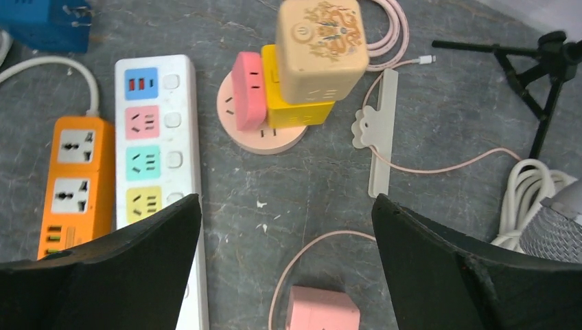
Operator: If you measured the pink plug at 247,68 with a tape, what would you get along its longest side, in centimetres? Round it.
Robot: around 7cm
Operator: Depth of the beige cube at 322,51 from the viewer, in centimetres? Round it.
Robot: Estimated at 19cm.
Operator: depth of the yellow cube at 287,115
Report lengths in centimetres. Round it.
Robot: Close to 27cm.
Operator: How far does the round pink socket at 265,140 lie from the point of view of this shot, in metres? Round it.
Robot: It's 0.30m away.
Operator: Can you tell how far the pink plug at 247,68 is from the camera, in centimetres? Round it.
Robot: Looks like 26cm.
